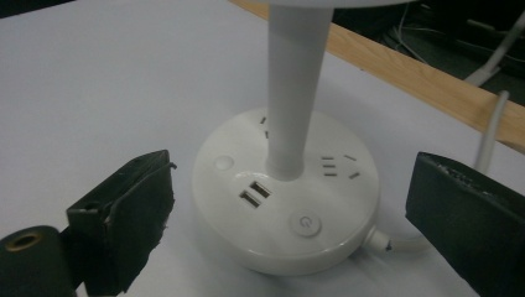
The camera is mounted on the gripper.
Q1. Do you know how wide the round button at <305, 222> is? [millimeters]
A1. I'd estimate 16 millimeters.

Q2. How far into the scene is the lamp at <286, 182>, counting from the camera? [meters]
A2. 0.159 meters, roughly.

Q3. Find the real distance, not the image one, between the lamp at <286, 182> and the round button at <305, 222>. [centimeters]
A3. That's roughly 2.6 centimeters.

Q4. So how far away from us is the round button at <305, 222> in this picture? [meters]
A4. Looks like 0.143 meters.

